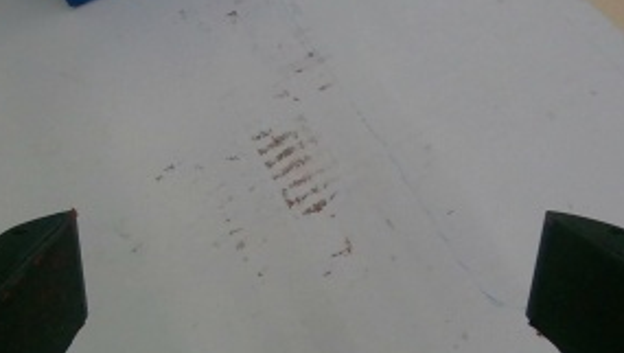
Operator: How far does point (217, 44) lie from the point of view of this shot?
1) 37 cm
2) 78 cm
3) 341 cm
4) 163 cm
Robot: 1
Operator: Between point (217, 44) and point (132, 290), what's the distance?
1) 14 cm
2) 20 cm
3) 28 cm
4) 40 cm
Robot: 2
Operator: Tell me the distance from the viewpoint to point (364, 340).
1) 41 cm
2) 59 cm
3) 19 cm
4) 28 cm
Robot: 4
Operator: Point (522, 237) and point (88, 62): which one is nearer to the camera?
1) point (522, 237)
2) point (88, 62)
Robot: 1
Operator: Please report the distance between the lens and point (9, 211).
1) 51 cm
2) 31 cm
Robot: 2
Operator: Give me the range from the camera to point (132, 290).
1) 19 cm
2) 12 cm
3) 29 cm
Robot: 3
